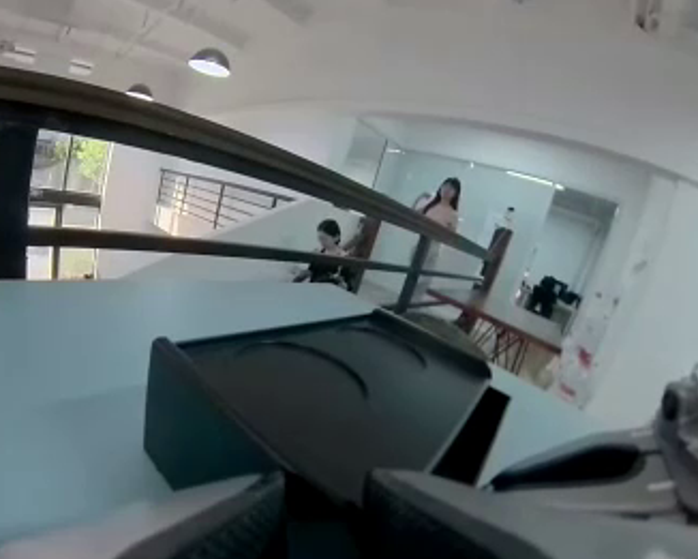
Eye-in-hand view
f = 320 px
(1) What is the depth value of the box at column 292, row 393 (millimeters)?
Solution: The depth is 169 mm.
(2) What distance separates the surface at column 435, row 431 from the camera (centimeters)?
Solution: Roughly 17.2 cm from the viewpoint.
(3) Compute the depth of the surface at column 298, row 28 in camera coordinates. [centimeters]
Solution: The camera is 435.4 cm from the surface at column 298, row 28.
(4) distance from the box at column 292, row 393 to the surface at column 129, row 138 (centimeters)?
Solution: 53.9 cm
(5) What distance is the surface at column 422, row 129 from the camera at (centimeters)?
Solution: The camera is 455.2 cm from the surface at column 422, row 129.
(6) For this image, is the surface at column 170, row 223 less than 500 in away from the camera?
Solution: Yes.
